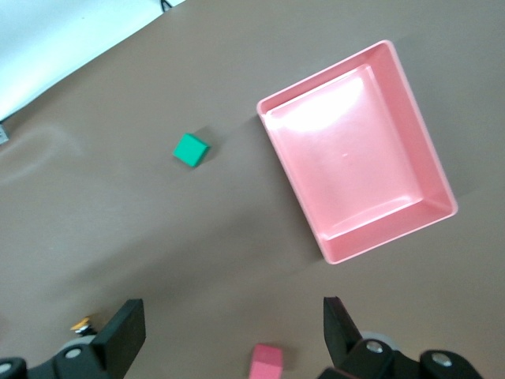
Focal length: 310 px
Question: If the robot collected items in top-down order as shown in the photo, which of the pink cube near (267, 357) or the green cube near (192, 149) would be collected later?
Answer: The pink cube.

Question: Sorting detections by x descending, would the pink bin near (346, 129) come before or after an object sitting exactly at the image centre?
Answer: Before.

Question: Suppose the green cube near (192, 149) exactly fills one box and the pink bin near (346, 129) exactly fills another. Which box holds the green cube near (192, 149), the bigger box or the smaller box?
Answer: The smaller box.

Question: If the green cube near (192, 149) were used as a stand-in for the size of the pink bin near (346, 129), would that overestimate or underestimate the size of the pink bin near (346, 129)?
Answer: Underestimate.

